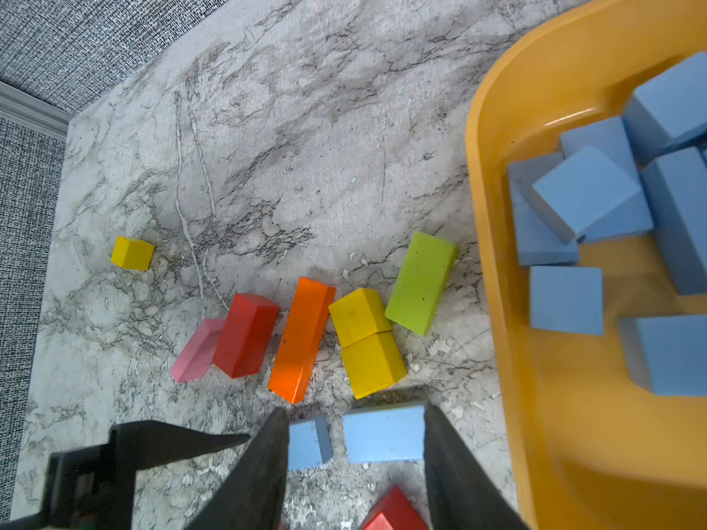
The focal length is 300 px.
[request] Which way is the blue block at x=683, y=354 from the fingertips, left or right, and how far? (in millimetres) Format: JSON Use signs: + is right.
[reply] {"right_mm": 139}
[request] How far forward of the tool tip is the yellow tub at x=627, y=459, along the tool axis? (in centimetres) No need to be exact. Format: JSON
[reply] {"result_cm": 3}
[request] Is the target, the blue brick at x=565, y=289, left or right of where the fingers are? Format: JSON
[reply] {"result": "right"}
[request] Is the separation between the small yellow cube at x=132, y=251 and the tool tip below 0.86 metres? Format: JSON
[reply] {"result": true}
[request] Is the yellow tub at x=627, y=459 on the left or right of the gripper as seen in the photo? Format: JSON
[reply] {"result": "right"}
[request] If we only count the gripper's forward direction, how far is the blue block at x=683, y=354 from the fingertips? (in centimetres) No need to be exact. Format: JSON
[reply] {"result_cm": 3}
